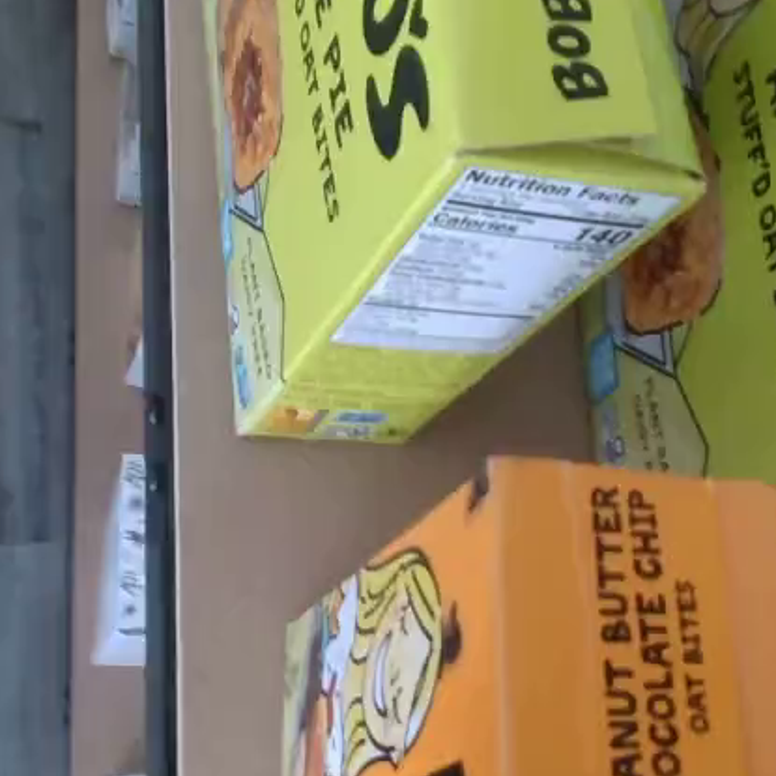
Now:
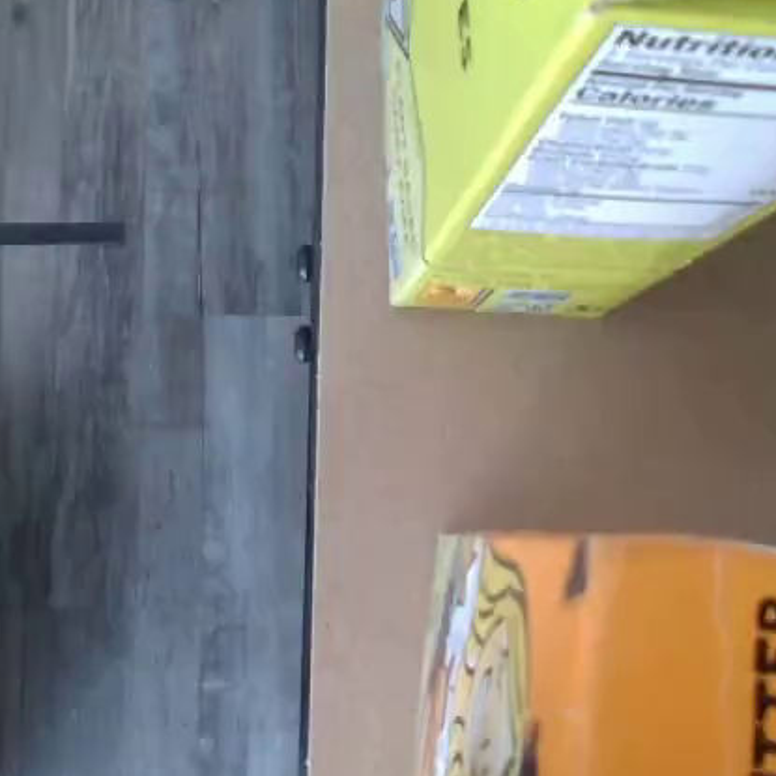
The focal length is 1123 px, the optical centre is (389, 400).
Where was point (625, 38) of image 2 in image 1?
[471, 175]
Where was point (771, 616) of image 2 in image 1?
[599, 498]
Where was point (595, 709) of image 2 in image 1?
[502, 563]
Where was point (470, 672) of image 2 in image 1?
[361, 661]
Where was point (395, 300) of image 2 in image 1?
[242, 429]
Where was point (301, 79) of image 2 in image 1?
[50, 317]
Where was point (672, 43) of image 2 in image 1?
[498, 180]
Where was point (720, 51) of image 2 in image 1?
[526, 187]
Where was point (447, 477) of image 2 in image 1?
[290, 575]
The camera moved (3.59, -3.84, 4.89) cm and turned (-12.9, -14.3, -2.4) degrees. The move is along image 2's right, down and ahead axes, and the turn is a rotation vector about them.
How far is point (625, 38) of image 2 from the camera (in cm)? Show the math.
In image 1: (471, 175)
Lens distortion: small
Corrected for the turn = (471, 175) rotated by (12.9, 14.3, 2.4) degrees = (800, -117)
Disparity in x = 800 - 625 = 175 px
Pixels from centre = 800 - 389 = 411 px
Depth = (focal length * move right - pixels from centre * move ahead) / disparity = (1123 * 3.59 - 411 * 4.89) / 175 = (4031.57 - 2009.79) / 175 = 2021.78 / 175 = 11.6 cm
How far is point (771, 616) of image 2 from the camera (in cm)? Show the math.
In image 1: (599, 498)
Lens distortion: small
Corrected for the turn = (599, 498) rotated by (12.9, 14.3, 2.4) degrees = (914, 256)
Disparity in y = 256 - 616 = -360 px
Pixels from centre = 256 - 400 = -144 px
Depth = (focal length * move down - pixels from centre * move ahead) / disparity = (1123 * (-3.84) - (-144) * 4.89) / (-360) = (-4312.32 - (-704.16)) / (-360) = -3608.16 / (-360) = 10.0 cm
